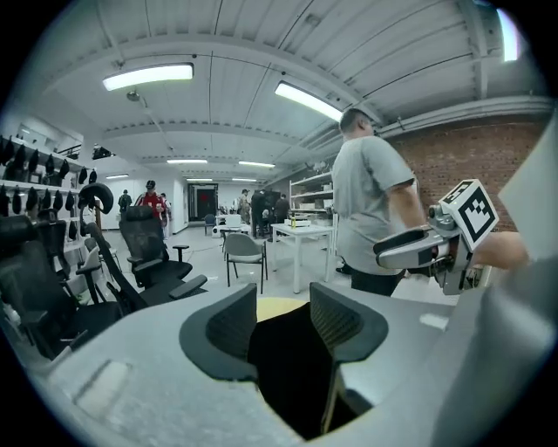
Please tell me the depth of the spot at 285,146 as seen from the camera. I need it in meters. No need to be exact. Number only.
3.54

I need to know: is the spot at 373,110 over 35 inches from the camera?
yes

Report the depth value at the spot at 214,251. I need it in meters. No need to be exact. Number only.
2.99

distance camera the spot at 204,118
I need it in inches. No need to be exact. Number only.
80

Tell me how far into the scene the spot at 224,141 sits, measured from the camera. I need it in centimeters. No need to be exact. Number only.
312

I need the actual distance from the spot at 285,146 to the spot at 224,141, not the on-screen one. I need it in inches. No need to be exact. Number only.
68

